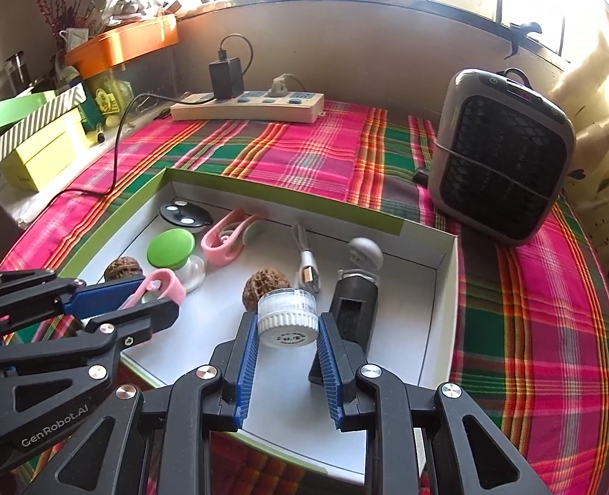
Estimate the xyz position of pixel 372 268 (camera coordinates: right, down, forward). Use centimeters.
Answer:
(4.1, 1.2, 15.7)

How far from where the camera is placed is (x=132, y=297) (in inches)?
5.17

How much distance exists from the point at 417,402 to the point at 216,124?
0.413 metres

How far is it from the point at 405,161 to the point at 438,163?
3.69 inches

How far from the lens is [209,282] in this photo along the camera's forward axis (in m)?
0.172

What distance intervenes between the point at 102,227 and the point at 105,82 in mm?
476

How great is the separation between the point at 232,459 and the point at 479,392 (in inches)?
5.74

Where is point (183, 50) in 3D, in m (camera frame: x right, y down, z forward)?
(-0.266, -0.457, 0.451)

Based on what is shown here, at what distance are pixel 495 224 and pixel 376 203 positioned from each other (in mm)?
108

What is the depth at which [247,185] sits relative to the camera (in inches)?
7.55

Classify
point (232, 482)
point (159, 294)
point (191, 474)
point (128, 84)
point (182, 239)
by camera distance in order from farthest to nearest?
point (128, 84), point (182, 239), point (159, 294), point (232, 482), point (191, 474)

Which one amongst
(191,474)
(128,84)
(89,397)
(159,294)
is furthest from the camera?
(128,84)

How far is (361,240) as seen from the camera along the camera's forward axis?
0.165m

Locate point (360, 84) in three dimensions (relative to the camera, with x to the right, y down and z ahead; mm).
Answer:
(107, -296, 419)

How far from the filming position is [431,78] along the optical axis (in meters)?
0.361

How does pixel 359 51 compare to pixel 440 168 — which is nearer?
pixel 440 168

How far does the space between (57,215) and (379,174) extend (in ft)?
1.291

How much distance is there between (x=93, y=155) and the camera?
0.347 metres

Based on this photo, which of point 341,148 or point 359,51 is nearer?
point 341,148

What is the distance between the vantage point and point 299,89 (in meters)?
0.437

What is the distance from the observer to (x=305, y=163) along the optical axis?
0.884 ft

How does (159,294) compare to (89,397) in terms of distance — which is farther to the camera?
(159,294)

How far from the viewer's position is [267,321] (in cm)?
10.8
